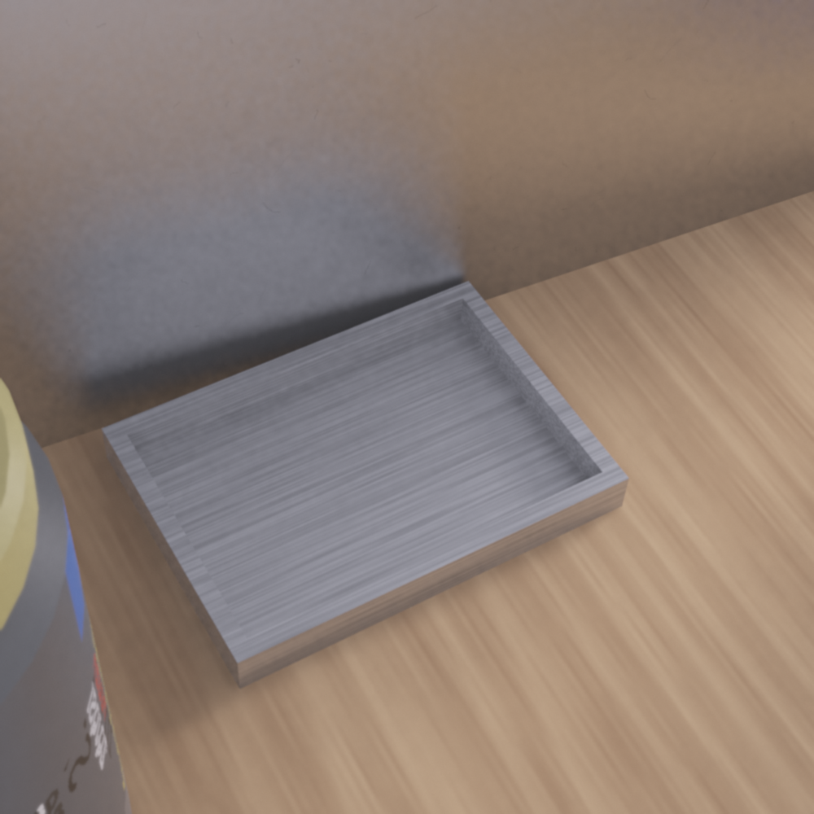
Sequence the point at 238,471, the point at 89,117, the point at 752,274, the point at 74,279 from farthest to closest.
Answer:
1. the point at 752,274
2. the point at 238,471
3. the point at 74,279
4. the point at 89,117

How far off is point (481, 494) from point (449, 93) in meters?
0.093

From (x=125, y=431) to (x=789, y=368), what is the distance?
0.168 meters

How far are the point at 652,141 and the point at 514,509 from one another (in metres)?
0.102

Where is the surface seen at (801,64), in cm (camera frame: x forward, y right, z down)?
(40.0, 10.0, -8.7)

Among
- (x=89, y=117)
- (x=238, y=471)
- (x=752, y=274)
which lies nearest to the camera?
(x=89, y=117)

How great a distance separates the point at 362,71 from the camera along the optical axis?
334 millimetres

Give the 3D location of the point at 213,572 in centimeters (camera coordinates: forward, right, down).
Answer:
(35.3, -4.3, 3.7)

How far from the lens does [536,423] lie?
0.384 metres

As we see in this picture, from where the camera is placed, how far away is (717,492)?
1.235 ft

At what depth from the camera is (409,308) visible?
0.395m

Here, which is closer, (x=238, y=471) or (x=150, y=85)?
(x=150, y=85)

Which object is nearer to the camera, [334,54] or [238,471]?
[334,54]

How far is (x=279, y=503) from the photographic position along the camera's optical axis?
0.366 metres

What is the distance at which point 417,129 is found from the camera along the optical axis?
0.354 meters

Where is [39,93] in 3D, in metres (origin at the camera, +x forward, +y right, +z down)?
(0.301, -0.070, -0.060)

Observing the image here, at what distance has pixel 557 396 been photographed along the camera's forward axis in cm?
37.9

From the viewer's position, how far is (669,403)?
393 millimetres

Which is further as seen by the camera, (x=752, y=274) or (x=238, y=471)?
(x=752, y=274)

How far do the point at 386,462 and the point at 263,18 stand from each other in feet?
0.368

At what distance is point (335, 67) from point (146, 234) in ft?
0.178

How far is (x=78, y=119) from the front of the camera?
0.309m

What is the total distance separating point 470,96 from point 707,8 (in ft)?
0.205
